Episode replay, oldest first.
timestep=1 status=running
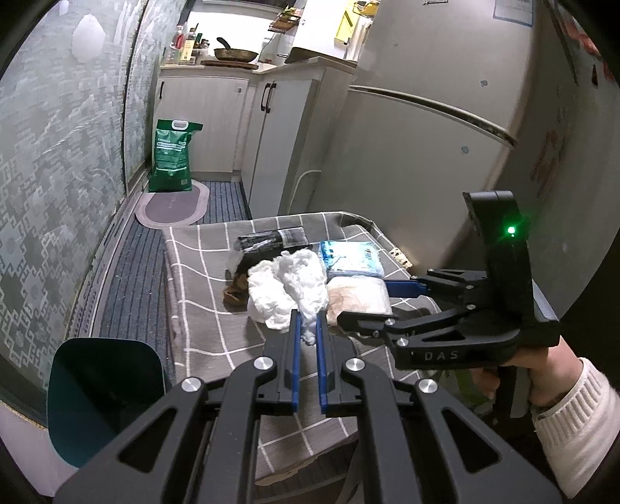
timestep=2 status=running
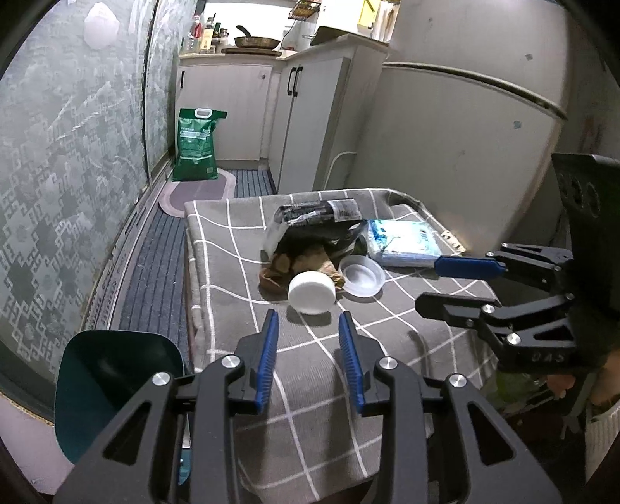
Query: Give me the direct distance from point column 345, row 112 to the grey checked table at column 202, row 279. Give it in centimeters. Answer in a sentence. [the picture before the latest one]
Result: A straight line from point column 345, row 112 to the grey checked table at column 202, row 279 would be 47.0 centimetres long.
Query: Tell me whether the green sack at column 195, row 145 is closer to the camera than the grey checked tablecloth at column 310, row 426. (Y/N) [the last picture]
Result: N.
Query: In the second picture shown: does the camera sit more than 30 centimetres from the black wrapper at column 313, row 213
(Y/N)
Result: N.
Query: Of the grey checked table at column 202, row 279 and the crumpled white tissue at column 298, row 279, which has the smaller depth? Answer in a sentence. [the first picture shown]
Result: Of the crumpled white tissue at column 298, row 279 and the grey checked table at column 202, row 279, the one nearer the lens is the crumpled white tissue.
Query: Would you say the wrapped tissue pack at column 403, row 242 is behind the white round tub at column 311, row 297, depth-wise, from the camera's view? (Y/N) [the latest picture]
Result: Y.
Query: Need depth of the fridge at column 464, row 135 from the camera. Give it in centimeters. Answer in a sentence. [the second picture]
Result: The estimated depth of the fridge at column 464, row 135 from the camera is 23.3 centimetres.
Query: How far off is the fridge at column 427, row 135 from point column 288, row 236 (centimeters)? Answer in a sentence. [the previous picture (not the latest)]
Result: A string stretched from point column 288, row 236 to the fridge at column 427, row 135 would measure 24.6 centimetres.
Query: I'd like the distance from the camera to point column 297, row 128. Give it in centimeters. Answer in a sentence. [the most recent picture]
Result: From the lens, point column 297, row 128 is about 76.4 centimetres away.
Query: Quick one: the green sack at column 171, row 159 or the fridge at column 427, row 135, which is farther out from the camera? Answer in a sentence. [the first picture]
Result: Comparing how far the fridge at column 427, row 135 and the green sack at column 171, row 159 are from the camera, the farther is the green sack.
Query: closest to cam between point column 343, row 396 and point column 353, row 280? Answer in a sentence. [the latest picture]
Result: Of point column 343, row 396 and point column 353, row 280, the shallower in depth is point column 343, row 396.
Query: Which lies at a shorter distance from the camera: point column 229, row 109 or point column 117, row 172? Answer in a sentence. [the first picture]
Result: Of point column 229, row 109 and point column 117, row 172, the camera is closer to point column 117, row 172.
